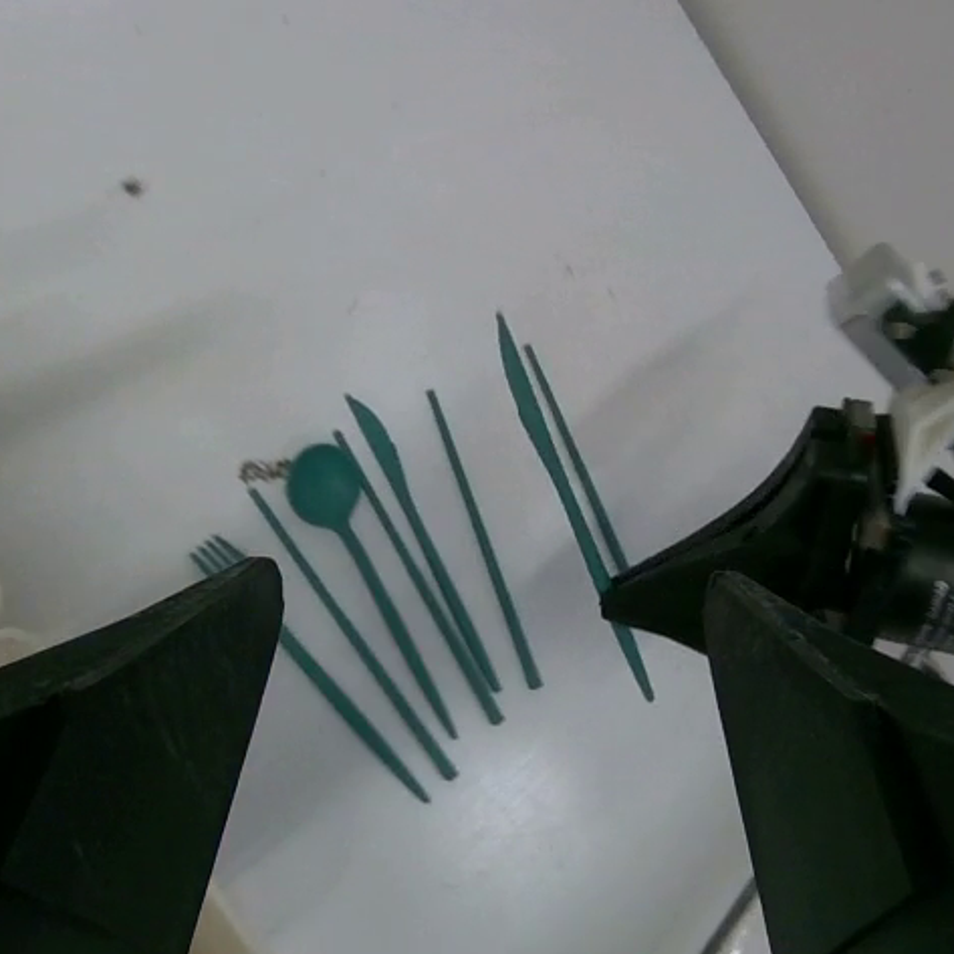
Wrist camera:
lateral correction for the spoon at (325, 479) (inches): 3.9 left
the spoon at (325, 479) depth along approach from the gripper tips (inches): 7.5
